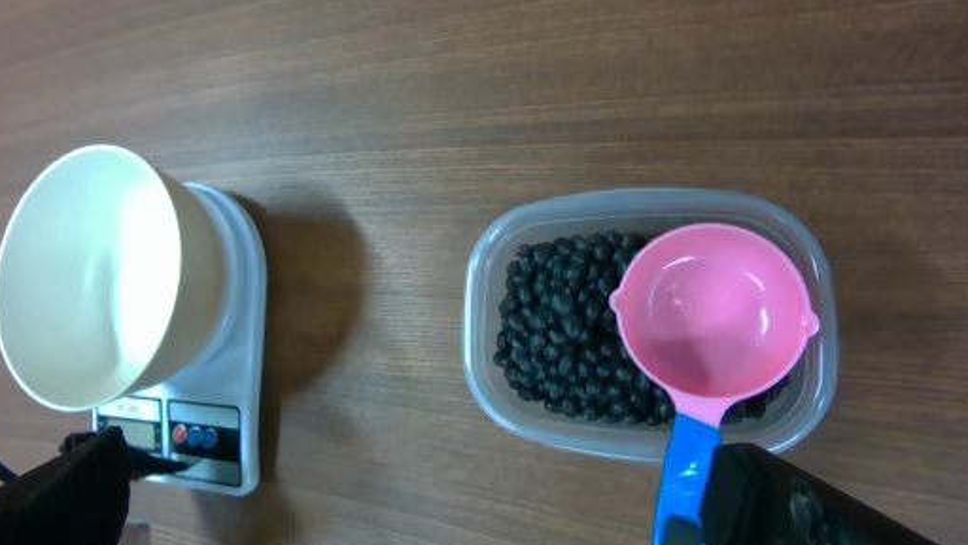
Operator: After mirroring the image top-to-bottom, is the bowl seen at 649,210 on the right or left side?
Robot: right
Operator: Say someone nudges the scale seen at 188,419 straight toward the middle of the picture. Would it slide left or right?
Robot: right
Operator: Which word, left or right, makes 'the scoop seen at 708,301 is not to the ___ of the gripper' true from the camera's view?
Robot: left
